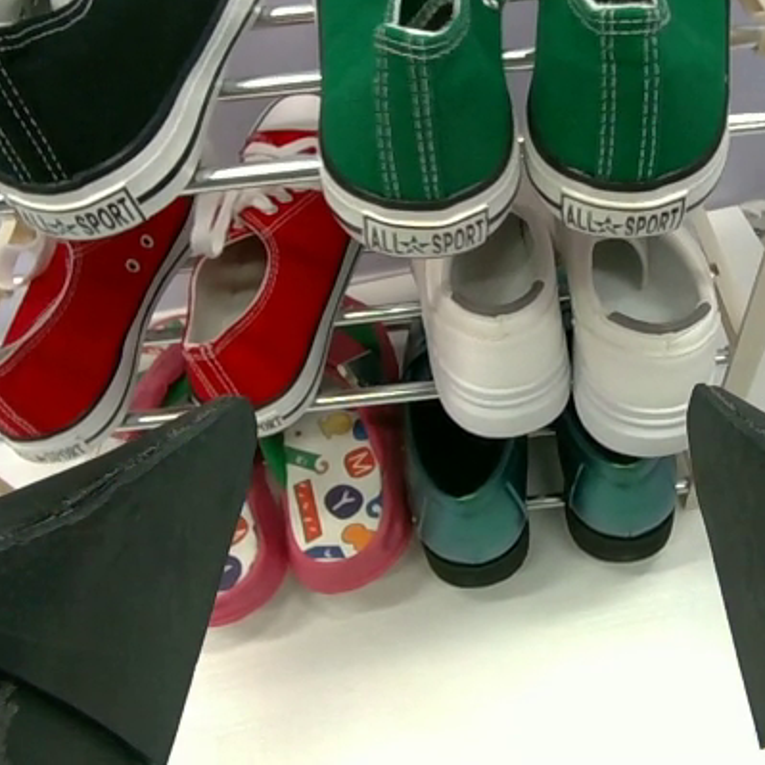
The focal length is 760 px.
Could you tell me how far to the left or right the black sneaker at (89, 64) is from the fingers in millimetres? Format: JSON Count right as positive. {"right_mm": -120}
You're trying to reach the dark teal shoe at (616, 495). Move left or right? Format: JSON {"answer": "right"}
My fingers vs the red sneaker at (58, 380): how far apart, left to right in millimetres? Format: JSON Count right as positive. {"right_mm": -206}
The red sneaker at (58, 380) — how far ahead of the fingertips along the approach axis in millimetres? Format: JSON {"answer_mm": 128}
